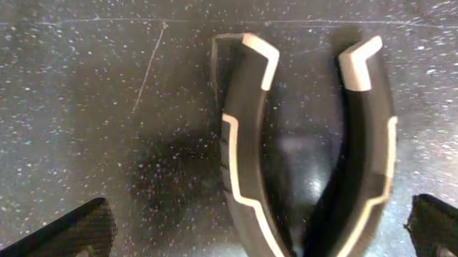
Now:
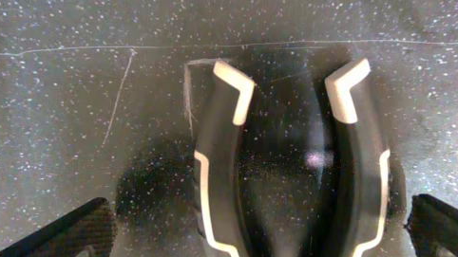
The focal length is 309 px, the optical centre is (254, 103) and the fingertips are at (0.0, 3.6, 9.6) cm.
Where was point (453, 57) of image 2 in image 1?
[450, 39]
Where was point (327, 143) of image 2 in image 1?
[339, 114]
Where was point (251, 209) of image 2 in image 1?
[268, 174]
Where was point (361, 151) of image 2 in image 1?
[372, 115]
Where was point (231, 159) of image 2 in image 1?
[257, 122]
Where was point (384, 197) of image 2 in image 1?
[391, 154]
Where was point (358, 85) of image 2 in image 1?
[372, 57]
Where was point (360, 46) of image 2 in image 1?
[370, 27]
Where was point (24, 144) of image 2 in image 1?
[57, 109]
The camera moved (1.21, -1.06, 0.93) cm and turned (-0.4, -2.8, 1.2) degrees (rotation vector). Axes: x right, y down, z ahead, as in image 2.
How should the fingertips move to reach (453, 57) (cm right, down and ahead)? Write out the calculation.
Same point in image 1: (450, 39)
Lens distortion: small
Without the rotation = (450, 39) rotated by (0.4, 2.8, -1.2) degrees = (471, 30)
Disparity in y = 30 - 57 = -27 px
Pixels from centre = 30 - 103 = -73 px
Depth = (focal length * move down - pixels from centre * move ahead) / disparity = (309 * (-1.06) - (-73) * 0.93) / (-27) = (-327.54 - (-67.89)) / (-27) = -259.65 / (-27) = 9.6 cm
Right of the camera = (x - centre x) * depth / focal length = (453 - 254) * 9.6 / 309 = 6.2 cm
Down from the camera = (y - centre y) * depth / focal length = (57 - 103) * 9.6 / 309 = -1.4 cm
Offset = (right, down, depth) - fingertips = (6.2, -1.4, 9.6) - (0.0, 3.6, 9.6) = (6.2, -5.0, 0.0) cm
Between the fingers? no
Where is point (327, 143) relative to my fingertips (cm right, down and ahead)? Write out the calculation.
Same point in image 1: (339, 114)
Lens distortion: small
Without the rotation = (339, 114) rotated by (0.4, 2.8, -1.2) degrees = (356, 110)
Disparity in y = 110 - 143 = -33 px
Pixels from centre = 110 - 103 = 7 px
Depth = (focal length * move down - pixels from centre * move ahead) / disparity = (309 * (-1.06) - 7 * 0.93) / (-33) = (-327.54 - 6.51) / (-33) = -334.05 / (-33) = 10.1 cm
Right of the camera = (x - centre x) * depth / focal length = (327 - 254) * 10.1 / 309 = 2.4 cm
Down from the camera = (y - centre y) * depth / focal length = (143 - 103) * 10.1 / 309 = 1.3 cm
Offset = (right, down, depth) - fingertips = (2.4, 1.3, 10.1) - (0.0, 3.6, 9.6) = (2.4, -2.3, 0.5) cm
Between the fingers? no
